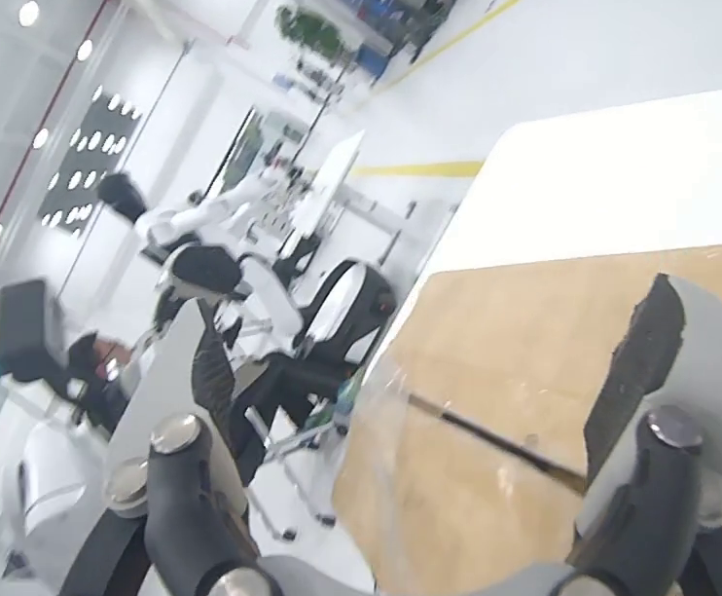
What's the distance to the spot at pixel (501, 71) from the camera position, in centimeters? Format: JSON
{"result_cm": 271.6}
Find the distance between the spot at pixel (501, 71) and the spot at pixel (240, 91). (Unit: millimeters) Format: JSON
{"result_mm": 6167}
